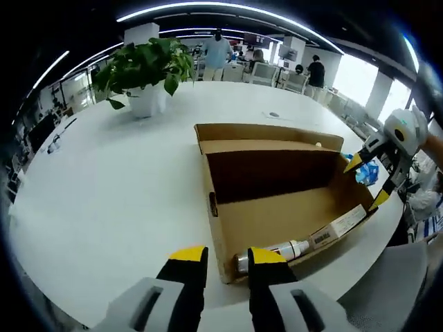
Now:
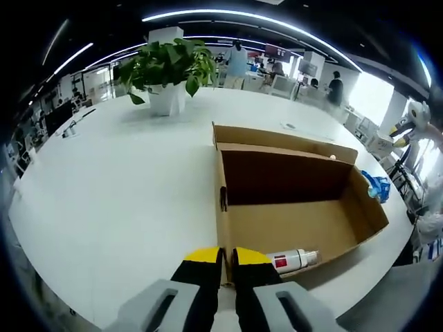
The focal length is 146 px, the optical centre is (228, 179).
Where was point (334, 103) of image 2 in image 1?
[317, 86]
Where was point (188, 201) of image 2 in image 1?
[180, 204]
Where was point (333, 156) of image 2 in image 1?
[318, 144]
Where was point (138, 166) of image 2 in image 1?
[126, 174]
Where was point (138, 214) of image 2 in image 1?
[134, 223]
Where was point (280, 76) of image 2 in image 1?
[260, 63]
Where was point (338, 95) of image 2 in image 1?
[320, 78]
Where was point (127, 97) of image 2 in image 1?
[107, 102]
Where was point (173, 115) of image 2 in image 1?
[155, 116]
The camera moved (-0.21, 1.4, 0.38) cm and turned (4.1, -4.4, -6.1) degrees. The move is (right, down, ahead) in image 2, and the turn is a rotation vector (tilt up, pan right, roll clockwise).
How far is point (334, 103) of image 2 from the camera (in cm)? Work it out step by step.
In image 1: (317, 86)
Lens distortion: too large to triangulate
Depth: about 256.7 cm
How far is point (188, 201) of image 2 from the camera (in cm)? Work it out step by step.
In image 1: (180, 204)
Lens distortion: small
Corrected for the turn = (180, 204) rotated by (-4.1, 4.4, 6.1) degrees = (189, 210)
Shift in y = 210 - 201 = 9 px, too small to triangulate
Depth: about 23.2 cm
